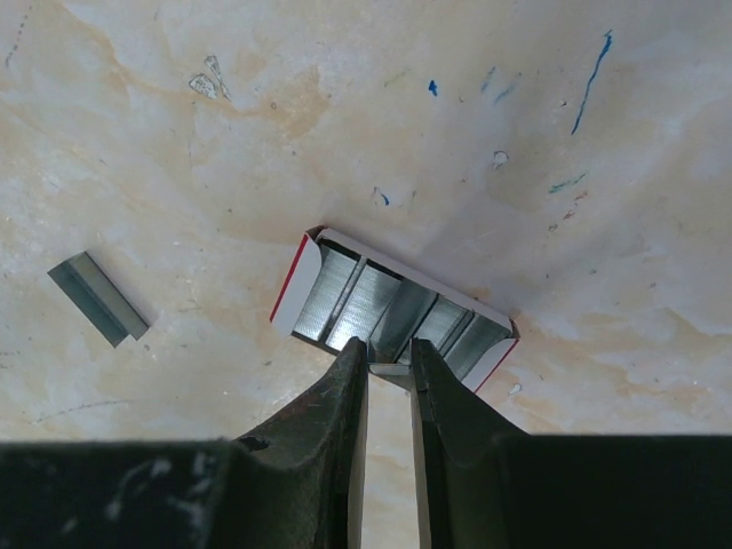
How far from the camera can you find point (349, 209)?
15.1cm

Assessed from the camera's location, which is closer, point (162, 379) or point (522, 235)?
point (522, 235)

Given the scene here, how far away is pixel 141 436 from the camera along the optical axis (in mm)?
237

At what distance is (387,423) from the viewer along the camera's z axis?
19.7 cm

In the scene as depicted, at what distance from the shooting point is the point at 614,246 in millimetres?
137

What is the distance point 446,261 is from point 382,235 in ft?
0.070

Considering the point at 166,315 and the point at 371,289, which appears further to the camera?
the point at 166,315

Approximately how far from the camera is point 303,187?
5.91 inches

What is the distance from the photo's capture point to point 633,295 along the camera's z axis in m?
0.144

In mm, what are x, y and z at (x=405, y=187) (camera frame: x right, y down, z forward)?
(12, -25, 143)

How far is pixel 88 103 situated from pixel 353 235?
0.087m

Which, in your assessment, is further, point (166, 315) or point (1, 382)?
point (1, 382)

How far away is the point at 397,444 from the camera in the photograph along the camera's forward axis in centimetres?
20.1

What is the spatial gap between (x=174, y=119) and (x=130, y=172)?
0.026m

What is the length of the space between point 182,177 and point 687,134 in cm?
14.3

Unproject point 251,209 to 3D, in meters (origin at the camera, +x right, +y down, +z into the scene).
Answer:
(-0.036, -0.020, 0.159)

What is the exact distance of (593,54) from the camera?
0.114 metres
